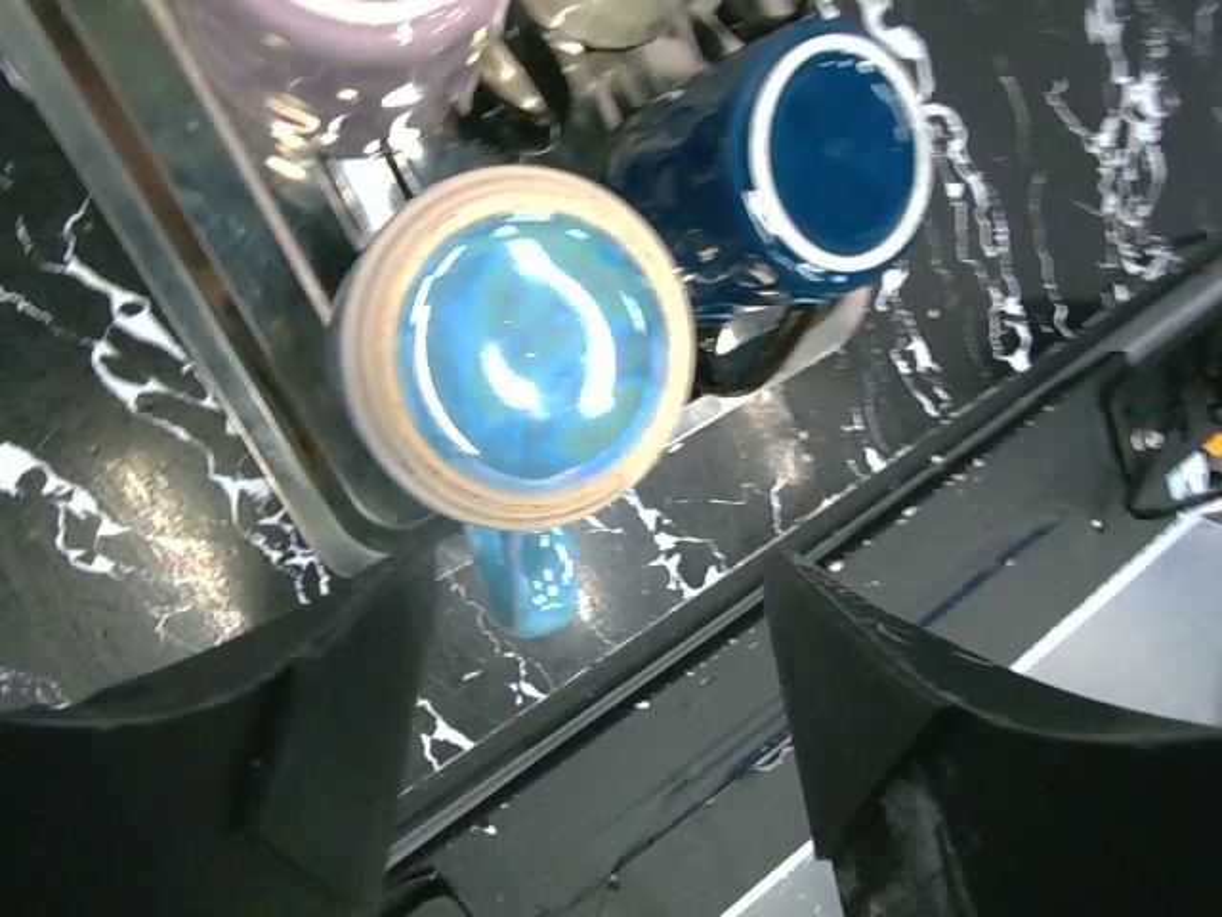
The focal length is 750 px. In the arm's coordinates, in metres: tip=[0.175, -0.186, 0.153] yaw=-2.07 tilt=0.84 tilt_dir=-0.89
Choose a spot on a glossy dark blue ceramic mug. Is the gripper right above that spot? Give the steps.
Glossy dark blue ceramic mug: pixel (783, 170)
Going straight down, the gripper lands at: (553, 532)
Error right in the picture ≈ 0.080 m
Error up in the picture ≈ 0.100 m
Picture right, in the arm's axes = (cos(yaw), sin(yaw)) = (cos(-2.07), sin(-2.07)) = (-0.479, -0.878)
Picture up, in the arm's axes = (-sin(yaw), cos(yaw)) = (0.878, -0.479)
Move = error right · picture right + error up · picture up = 0.080 · (-0.479, -0.878) + 0.100 · (0.878, -0.479) = (0.049, -0.118) m
New position = tip + move = (0.175, -0.186) + (0.049, -0.118) = (0.224, -0.304) m
Distance to move = √(0.049² + (-0.118)²) = 0.128 m
Lined up (within 0.02 m)? 0.128 ≥ 0.02, so no
